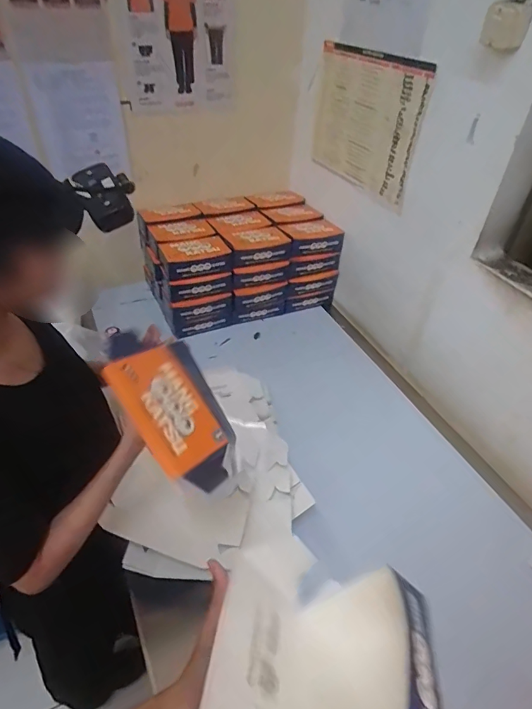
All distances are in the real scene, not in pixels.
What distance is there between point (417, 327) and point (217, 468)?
778 mm

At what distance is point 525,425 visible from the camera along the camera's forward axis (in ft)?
3.178

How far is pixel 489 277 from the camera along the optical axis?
93.7 cm

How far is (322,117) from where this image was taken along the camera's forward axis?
1318mm

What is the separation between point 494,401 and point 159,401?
79.6 centimetres

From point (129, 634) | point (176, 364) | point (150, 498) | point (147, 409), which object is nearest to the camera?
point (147, 409)

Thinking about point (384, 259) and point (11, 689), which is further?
point (11, 689)

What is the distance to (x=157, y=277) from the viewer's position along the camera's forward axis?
4.642 feet

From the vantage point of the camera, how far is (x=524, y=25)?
75.1 cm

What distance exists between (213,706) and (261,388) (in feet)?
2.596

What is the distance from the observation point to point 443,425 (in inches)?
46.24

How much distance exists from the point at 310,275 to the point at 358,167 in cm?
33.5

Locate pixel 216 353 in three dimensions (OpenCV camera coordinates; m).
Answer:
(-0.146, -0.002, 1.323)

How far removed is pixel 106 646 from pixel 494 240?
1182 mm

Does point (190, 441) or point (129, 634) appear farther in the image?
point (129, 634)

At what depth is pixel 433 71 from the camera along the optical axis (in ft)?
3.083

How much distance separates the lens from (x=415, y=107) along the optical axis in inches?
39.82

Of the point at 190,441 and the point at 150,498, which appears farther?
the point at 150,498

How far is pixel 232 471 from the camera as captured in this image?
69.7 centimetres

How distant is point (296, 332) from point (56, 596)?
0.893 metres

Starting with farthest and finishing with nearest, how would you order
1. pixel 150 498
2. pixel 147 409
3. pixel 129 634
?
pixel 129 634 → pixel 150 498 → pixel 147 409

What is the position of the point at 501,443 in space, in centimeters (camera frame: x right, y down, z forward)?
(54.0, 20.3, 102.9)

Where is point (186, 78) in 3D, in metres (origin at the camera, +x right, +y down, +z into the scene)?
(-0.228, -0.795, 1.291)
